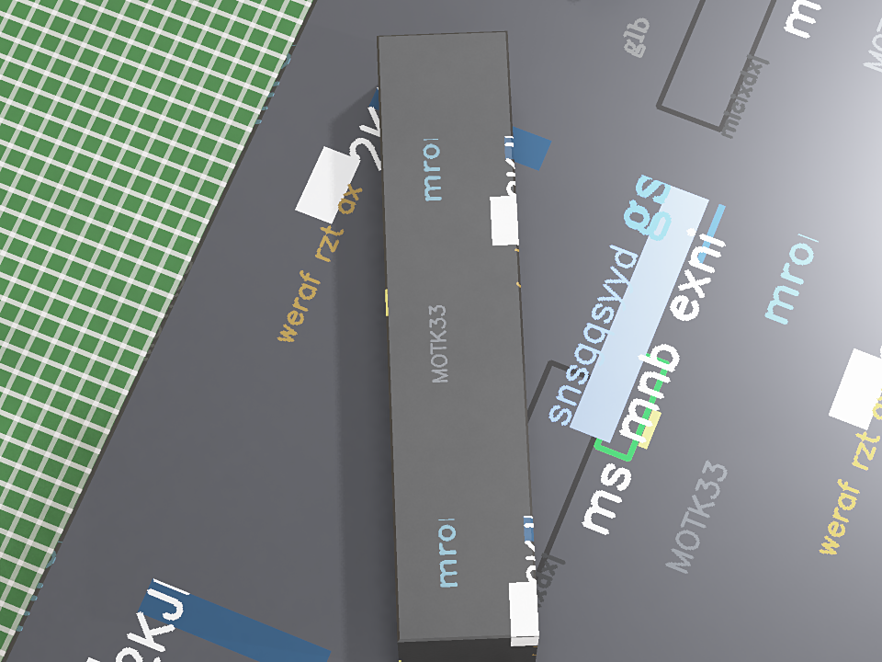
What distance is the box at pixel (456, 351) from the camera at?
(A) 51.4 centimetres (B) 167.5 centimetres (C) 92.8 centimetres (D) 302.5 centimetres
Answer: C
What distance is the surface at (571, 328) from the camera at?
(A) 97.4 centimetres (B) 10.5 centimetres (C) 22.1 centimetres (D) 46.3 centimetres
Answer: A
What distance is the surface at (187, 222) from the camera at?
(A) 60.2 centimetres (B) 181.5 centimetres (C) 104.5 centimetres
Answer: B
